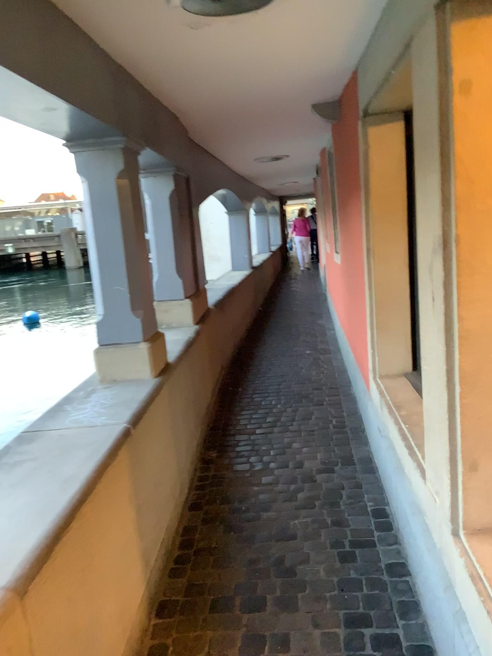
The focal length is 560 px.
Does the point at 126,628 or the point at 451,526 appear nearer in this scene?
the point at 451,526

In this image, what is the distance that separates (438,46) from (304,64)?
4.61 ft

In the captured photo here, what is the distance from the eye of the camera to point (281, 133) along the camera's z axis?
4.48 metres

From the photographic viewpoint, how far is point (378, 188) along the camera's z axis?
2.92 m

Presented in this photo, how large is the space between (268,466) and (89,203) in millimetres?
1711

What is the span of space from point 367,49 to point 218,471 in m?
2.27

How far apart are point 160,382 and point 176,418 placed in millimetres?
262

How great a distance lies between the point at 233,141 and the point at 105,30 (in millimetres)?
2818

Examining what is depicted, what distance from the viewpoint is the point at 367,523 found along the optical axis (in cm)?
251

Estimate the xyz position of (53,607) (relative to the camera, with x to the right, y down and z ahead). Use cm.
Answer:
(-45, 65, 130)

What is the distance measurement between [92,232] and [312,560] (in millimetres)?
1743

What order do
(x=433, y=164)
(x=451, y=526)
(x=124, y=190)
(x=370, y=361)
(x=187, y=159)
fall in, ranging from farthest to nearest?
1. (x=187, y=159)
2. (x=370, y=361)
3. (x=124, y=190)
4. (x=451, y=526)
5. (x=433, y=164)

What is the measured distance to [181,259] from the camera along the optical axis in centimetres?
404

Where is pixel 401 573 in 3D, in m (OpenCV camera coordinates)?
(0.60, 0.94, 2.15)

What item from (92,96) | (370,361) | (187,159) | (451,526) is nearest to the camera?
(451,526)

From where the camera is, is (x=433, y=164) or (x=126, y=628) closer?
(x=433, y=164)

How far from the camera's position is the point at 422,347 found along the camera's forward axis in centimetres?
162

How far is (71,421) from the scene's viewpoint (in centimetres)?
212

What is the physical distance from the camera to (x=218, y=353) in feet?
15.1

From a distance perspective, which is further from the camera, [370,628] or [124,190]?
[124,190]

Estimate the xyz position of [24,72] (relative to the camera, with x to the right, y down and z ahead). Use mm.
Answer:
(-586, -675, 1474)

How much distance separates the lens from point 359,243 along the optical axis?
3081 millimetres

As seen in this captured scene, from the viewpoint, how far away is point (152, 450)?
7.62 feet
